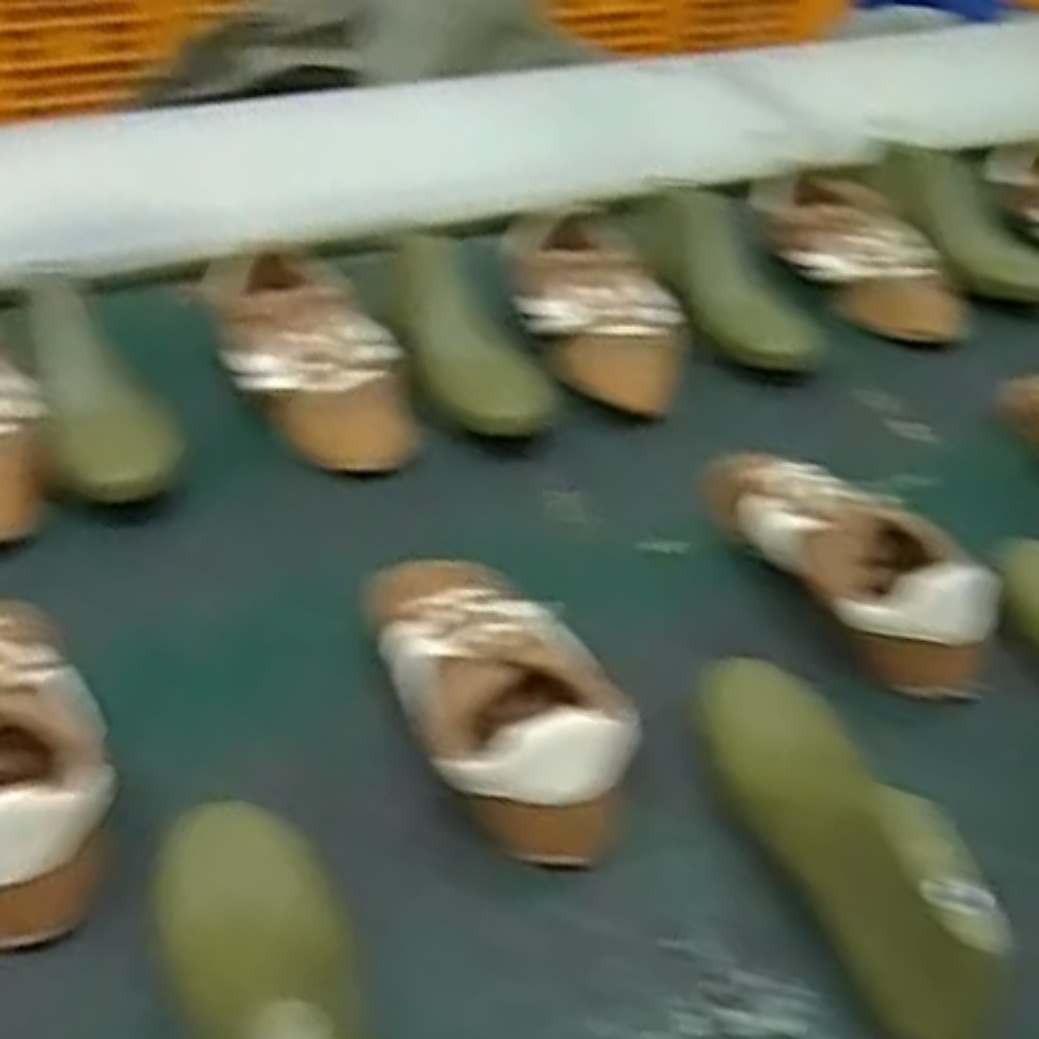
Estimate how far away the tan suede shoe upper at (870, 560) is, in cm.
82.9
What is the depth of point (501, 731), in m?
0.695
